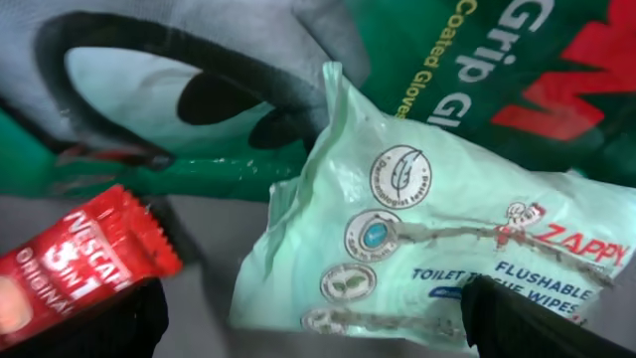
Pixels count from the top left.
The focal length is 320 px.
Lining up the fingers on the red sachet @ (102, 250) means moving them 64 mm left and 11 mm up.
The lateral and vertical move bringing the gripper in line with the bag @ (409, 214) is 23 mm right and 31 mm up.
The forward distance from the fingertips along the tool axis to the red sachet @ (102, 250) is 6 mm.
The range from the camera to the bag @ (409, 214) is 77 mm.
